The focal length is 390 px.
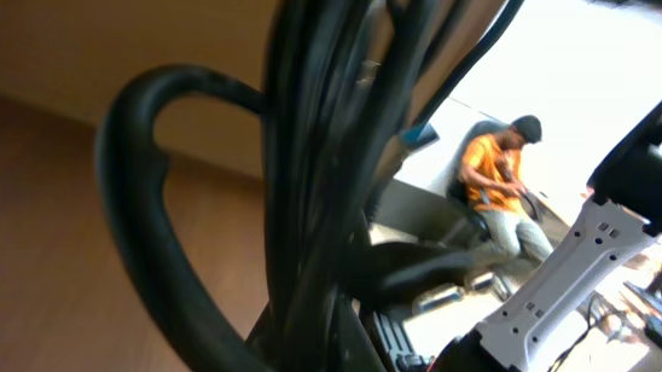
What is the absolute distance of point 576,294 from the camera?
0.40 meters

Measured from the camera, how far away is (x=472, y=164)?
7.709ft

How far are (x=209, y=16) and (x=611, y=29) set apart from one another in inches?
96.72

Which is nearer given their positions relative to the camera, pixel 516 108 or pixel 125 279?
pixel 125 279

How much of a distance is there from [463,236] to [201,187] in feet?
7.05

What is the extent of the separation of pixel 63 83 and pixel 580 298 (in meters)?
0.91

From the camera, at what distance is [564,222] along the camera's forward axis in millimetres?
2416

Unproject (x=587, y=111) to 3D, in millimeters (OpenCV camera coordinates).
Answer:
(1603, -466, 2490)

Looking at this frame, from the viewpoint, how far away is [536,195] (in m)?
2.42

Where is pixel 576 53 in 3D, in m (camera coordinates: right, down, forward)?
(1.430, -0.772, 2.310)

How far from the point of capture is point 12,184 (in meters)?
0.54

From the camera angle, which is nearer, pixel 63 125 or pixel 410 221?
pixel 63 125

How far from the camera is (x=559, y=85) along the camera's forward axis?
7.846ft

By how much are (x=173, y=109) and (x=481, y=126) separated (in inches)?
82.55

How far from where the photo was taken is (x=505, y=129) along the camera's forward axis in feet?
7.81

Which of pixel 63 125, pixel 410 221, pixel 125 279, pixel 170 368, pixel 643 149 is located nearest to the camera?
pixel 643 149

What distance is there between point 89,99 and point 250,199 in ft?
1.25

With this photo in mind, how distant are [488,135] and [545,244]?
2.295ft

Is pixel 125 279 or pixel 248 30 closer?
pixel 125 279

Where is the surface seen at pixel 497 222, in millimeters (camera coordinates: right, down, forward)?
(943, 209, 2270)

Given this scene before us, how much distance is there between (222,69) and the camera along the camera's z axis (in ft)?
2.55

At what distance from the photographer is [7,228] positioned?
47.3 cm

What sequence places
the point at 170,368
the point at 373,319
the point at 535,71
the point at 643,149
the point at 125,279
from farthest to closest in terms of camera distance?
the point at 535,71, the point at 373,319, the point at 125,279, the point at 170,368, the point at 643,149
